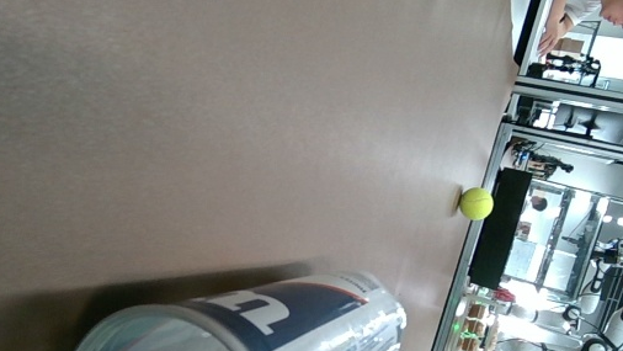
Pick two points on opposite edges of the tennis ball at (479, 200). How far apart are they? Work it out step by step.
Real span ~ 6.6 cm
Endpoints: (465, 215), (487, 192)
Apparent span = sqrt((487 - 465)**2 + (215 - 192)**2) = 32 px
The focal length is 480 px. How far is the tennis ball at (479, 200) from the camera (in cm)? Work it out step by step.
Distance = focal length * real span / apparent span = 480 * 6.6 / 32 = 99.0 cm
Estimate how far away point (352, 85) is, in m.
0.296
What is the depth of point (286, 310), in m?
0.167
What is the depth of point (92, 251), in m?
0.144
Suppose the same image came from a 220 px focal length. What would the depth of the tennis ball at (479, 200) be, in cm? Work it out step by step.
Distance = focal length * real span / apparent span = 220 * 6.6 / 32 = 45.4 cm
